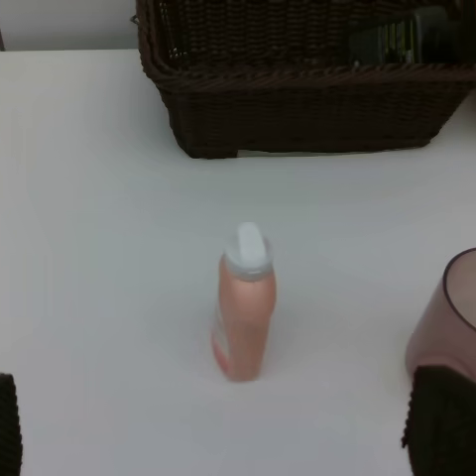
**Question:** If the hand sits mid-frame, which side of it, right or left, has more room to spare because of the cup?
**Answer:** left

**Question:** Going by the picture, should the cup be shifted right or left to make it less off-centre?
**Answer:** left

